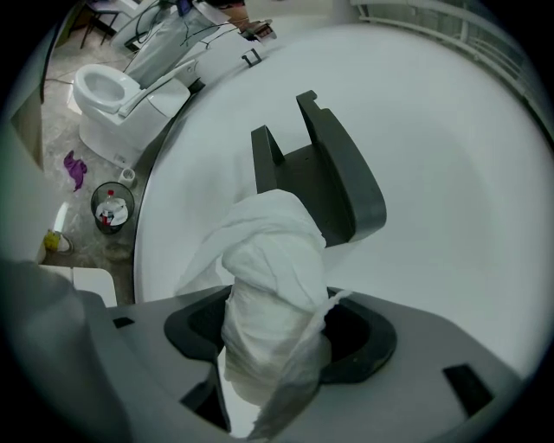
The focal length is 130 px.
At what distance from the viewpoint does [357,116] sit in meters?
0.18

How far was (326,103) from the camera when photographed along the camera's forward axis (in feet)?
0.70

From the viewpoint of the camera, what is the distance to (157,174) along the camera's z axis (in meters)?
0.52

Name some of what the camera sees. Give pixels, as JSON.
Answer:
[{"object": "new toilet paper roll", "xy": [270, 278]}, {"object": "black holder", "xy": [329, 172]}]

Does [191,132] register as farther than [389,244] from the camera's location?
Yes

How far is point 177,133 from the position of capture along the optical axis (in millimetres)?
566

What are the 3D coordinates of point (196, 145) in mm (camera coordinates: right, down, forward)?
(-283, -263, 380)

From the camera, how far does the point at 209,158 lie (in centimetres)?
31.3

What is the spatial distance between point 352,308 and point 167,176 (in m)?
0.65

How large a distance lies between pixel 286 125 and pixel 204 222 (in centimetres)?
26.6

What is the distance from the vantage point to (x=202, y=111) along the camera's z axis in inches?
19.29

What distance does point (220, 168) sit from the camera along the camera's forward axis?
0.28 metres

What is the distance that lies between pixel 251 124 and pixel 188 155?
274mm

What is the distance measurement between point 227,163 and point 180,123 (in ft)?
2.64

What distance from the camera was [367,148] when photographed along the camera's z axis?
16.2 centimetres

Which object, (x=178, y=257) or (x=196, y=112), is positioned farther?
(x=196, y=112)

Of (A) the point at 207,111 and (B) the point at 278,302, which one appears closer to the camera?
(B) the point at 278,302

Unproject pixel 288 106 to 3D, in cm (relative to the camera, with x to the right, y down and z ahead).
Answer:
(2.8, -26.9, 25.0)
